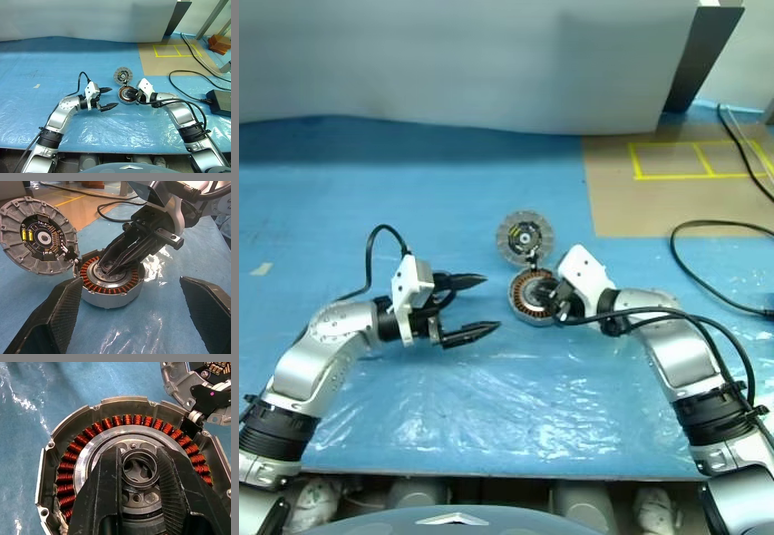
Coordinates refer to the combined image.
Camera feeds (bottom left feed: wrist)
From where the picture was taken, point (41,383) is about 168 millimetres away.
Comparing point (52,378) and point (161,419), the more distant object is point (52,378).
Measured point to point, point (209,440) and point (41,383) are 134 millimetres apart.
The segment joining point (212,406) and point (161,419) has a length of 29 millimetres.
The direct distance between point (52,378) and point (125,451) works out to 104 millimetres.
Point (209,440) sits 111 millimetres from the camera.
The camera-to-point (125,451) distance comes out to 110 millimetres.
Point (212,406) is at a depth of 109 millimetres.
